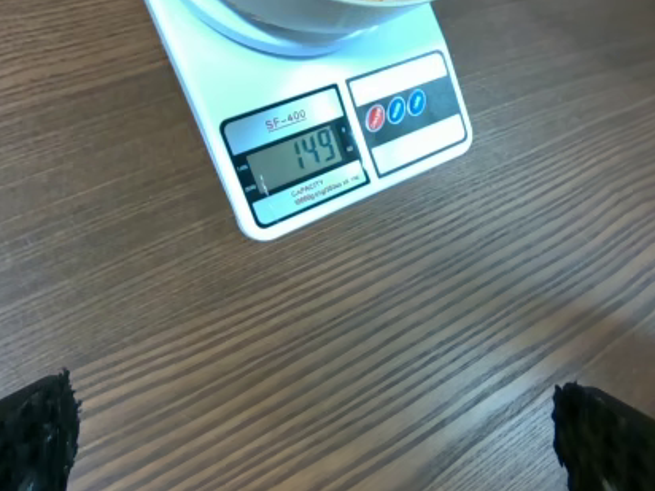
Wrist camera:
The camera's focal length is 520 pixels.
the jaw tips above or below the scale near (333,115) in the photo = below
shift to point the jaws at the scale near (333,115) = right: 0.3 centimetres, up: 0.6 centimetres
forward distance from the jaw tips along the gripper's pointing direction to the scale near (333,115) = 19.5 centimetres
